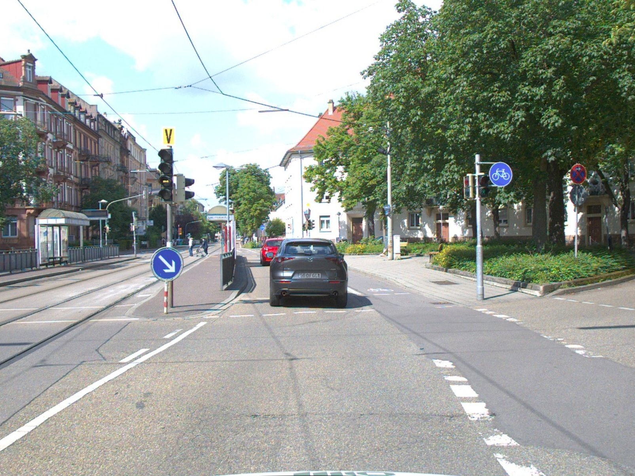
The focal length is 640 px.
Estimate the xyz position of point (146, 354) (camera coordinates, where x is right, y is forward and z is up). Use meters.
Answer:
(-2.28, 8.53, -1.48)

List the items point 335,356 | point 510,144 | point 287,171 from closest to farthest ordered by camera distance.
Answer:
point 335,356
point 510,144
point 287,171

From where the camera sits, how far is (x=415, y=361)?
26.5 ft

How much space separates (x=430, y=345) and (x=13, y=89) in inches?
2504

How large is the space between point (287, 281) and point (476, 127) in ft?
32.4

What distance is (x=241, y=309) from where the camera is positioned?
13870 mm

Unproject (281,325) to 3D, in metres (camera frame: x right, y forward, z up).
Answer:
(-0.65, 11.49, -1.50)

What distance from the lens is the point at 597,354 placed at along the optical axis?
329 inches

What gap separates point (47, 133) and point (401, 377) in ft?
214

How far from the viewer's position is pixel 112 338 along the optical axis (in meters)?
9.95

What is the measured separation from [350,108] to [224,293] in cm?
4569

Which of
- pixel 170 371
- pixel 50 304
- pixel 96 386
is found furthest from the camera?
pixel 50 304

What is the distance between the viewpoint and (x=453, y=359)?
8132 millimetres

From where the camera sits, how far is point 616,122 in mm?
23056

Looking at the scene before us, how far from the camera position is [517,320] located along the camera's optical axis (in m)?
11.5

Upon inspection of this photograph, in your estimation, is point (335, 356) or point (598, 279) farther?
point (598, 279)

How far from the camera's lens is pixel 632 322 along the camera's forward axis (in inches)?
430

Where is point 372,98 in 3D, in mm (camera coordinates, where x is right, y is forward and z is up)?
(1883, 22185, 4590)

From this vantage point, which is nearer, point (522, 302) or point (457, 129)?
point (522, 302)

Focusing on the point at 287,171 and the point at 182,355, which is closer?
the point at 182,355

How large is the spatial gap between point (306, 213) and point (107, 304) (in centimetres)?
5006

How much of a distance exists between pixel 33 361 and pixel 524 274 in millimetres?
14033

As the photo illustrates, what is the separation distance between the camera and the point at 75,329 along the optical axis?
10.9m
